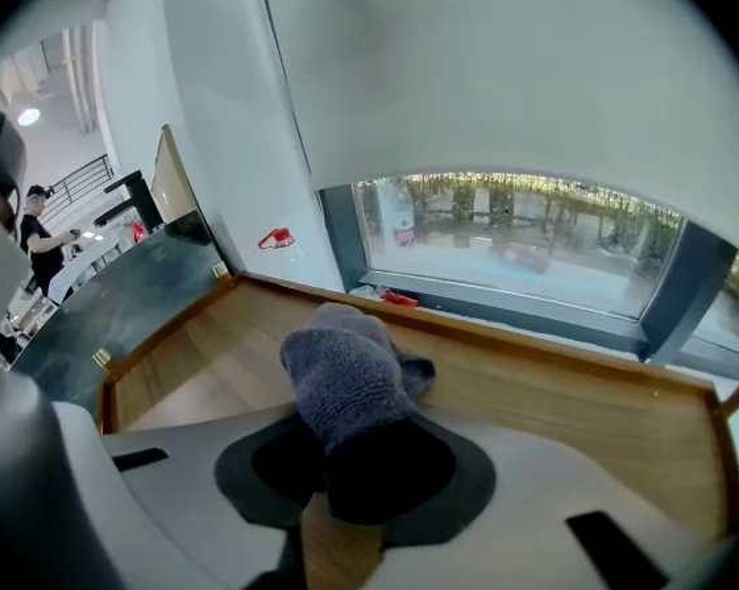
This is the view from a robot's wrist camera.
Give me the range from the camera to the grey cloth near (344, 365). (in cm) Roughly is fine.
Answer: Depth: 8 cm.
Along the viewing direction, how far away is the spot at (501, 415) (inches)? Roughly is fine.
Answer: I'd say 4 in.
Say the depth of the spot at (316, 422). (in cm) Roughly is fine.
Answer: Somewhere near 7 cm.
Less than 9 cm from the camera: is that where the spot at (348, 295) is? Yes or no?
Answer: No
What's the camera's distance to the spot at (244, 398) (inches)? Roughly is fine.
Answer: Close to 5 in.
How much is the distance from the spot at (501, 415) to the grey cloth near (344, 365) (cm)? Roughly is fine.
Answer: roughly 11 cm
